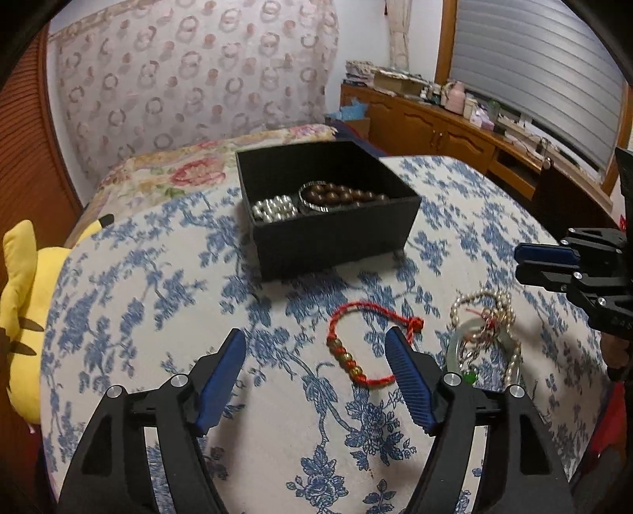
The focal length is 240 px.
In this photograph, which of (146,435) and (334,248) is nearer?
(146,435)

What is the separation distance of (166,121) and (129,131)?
31.7 centimetres

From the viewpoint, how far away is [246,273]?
18.7 centimetres

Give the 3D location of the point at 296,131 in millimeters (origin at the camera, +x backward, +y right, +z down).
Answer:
(-1224, -112, -785)

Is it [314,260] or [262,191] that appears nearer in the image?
[314,260]

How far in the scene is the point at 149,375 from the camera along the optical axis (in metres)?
0.124

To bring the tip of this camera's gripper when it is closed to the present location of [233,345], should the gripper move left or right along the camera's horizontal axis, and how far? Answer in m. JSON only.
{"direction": "left", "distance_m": 0.037}

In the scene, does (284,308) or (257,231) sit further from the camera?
(284,308)

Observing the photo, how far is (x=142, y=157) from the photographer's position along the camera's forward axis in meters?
0.947

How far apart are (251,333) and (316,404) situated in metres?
0.063

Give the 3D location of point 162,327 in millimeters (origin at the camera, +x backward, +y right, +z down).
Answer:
(-149, -113, 43)

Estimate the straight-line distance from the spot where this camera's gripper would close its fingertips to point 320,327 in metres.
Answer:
0.029

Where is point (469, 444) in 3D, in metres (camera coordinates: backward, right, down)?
(-0.043, 0.042, 0.048)

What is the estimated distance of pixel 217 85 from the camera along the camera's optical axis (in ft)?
4.454

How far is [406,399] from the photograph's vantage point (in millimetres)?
85

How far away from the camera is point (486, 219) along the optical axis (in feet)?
0.859

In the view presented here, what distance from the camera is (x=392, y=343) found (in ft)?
0.351

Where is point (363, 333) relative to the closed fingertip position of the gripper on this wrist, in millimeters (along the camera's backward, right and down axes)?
(-27, 32, 8)

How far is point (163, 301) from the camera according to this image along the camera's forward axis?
0.164m

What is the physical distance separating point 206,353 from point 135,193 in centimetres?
99.2

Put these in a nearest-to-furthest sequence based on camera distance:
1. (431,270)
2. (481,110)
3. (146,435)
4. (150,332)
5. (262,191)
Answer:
(146,435) < (150,332) < (431,270) < (262,191) < (481,110)

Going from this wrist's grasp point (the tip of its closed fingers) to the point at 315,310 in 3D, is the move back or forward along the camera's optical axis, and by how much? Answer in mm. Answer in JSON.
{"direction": "forward", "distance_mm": 38}

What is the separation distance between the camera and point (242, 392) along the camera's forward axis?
127 mm

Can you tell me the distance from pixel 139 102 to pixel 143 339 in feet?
6.589

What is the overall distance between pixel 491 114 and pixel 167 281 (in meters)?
1.827

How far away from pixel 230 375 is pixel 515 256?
8.09 inches

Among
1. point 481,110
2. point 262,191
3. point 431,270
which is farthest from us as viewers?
point 481,110
